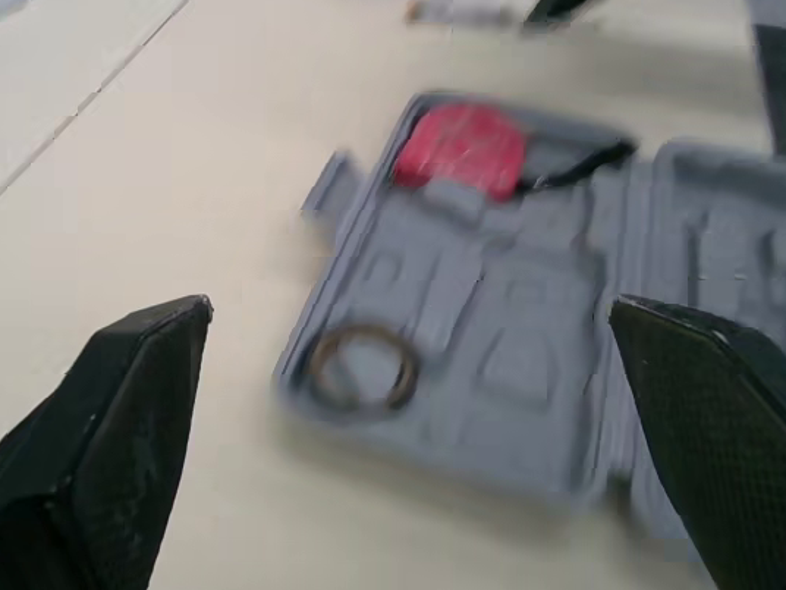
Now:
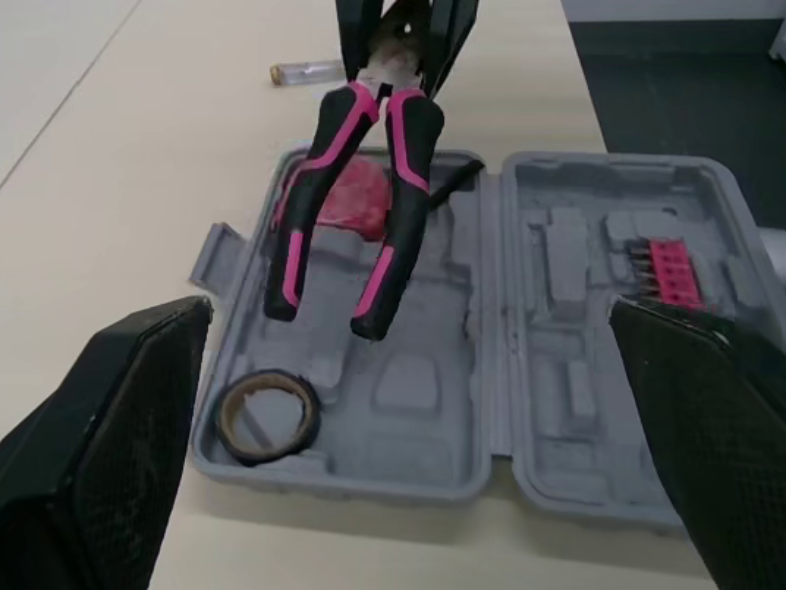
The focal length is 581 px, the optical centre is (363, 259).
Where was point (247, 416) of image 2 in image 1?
[340, 363]
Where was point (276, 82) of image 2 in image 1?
[412, 19]
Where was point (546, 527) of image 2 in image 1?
[653, 558]
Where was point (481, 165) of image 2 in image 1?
[635, 146]
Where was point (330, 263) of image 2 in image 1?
[447, 222]
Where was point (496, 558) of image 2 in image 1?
[591, 578]
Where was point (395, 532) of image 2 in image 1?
[482, 522]
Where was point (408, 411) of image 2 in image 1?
[515, 397]
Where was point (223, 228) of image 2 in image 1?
[345, 158]
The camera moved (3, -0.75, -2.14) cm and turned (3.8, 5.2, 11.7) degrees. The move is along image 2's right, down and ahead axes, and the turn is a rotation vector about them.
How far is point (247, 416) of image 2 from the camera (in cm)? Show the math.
In image 1: (340, 363)
Lens distortion: small
Without the rotation = (340, 363) rotated by (-3.8, -5.2, -11.7) degrees = (313, 412)
Parallax in x = 313 - 247 = 66 px
Pixels from centre = 313 - 363 = -50 px
Depth = (focal length * move right - pixels from centre * move ahead) / parallax = (581 * 3 - (-50) * (-2.14)) / 66 = (1743 - 107) / 66 = 1636 / 66 = 24.8 cm
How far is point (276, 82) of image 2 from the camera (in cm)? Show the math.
In image 1: (412, 19)
Lens distortion: small
Without the rotation = (412, 19) rotated by (-3.8, -5.2, -11.7) degrees = (314, 63)
Parallax in x = 314 - 276 = 38 px
Pixels from centre = 314 - 363 = -49 px
Depth = (focal length * move right - pixels from centre * move ahead) / parallax = (581 * 3 - (-49) * (-2.14)) / 38 = (1743 - 104.86) / 38 = 1638.14 / 38 = 43.1 cm
